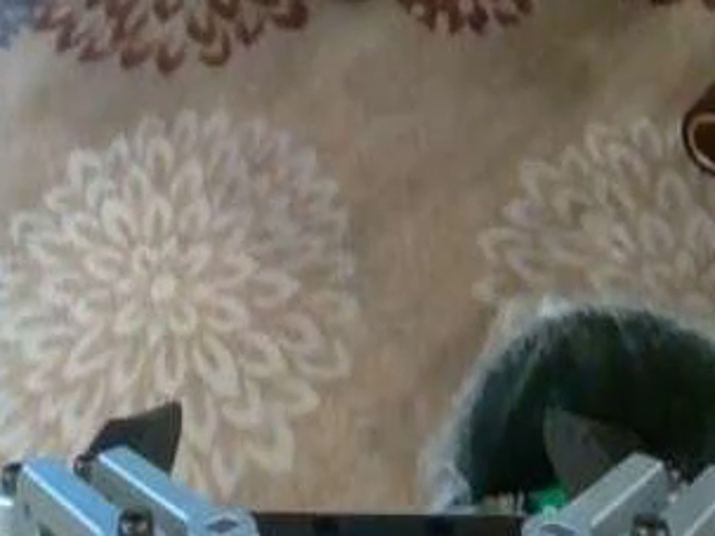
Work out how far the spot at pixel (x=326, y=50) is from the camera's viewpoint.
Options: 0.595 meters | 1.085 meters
1.085 meters
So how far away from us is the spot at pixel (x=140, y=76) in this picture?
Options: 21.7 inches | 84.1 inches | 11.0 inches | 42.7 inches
42.7 inches
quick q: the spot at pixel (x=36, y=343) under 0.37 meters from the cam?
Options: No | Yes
No
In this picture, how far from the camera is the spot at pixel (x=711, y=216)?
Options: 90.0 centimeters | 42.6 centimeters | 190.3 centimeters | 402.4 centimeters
90.0 centimeters
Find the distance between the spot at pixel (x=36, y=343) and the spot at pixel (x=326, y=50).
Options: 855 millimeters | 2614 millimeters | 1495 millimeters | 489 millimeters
489 millimeters
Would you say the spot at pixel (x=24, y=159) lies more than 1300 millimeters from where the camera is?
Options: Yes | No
No
